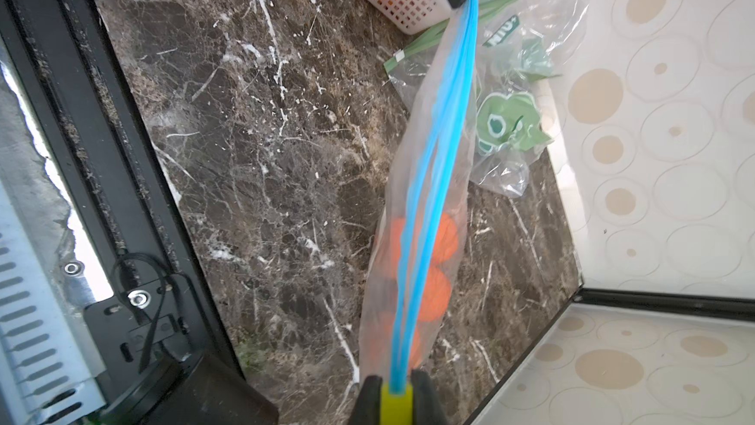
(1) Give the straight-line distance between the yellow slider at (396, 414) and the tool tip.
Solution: ~15 mm.
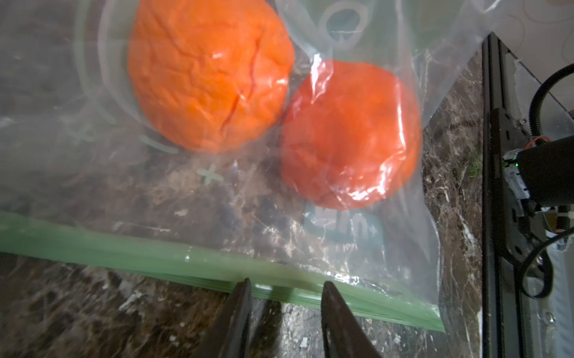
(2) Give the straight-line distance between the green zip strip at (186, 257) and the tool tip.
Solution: ~51 mm.
